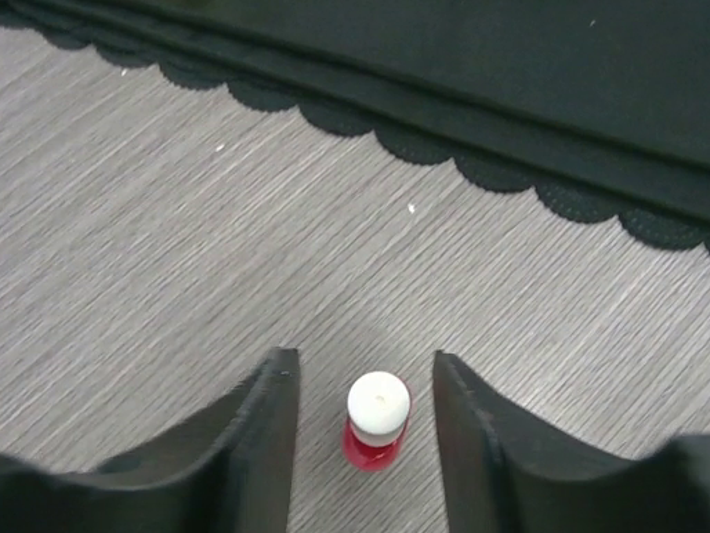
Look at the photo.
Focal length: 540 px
### How far am I from the white cap near x=380, y=401, measured at the fingertips? A rough figure will do. Tell me briefly.
Approximately 0.03 meters.

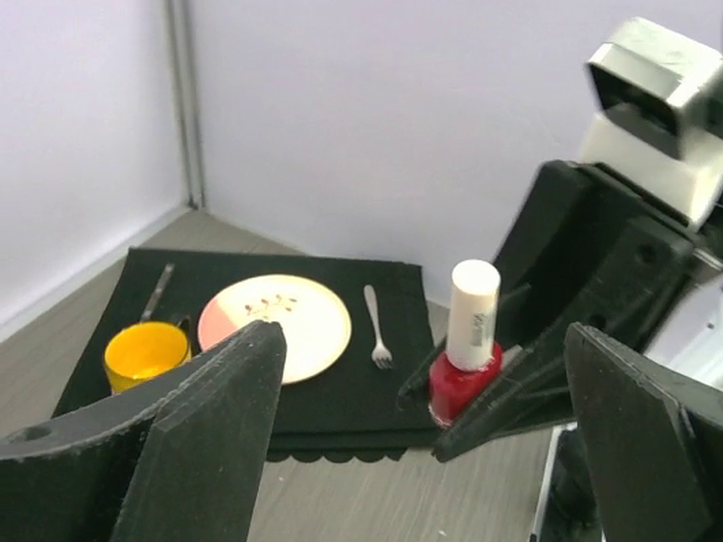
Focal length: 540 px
### How far am I from the polish bottle near x=467, y=365, measured at the fingertips? A rough figure will do. Tell me briefly.
Approximately 0.05 meters.

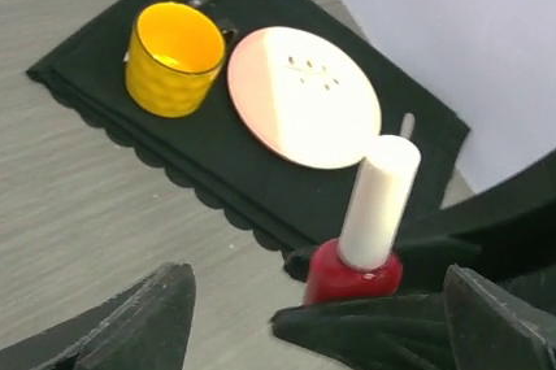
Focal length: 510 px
### How far am I from the small red polish bottle near x=353, y=265, measured at the fingertips? A rough figure will do. Tell me briefly.
Approximately 0.02 meters.

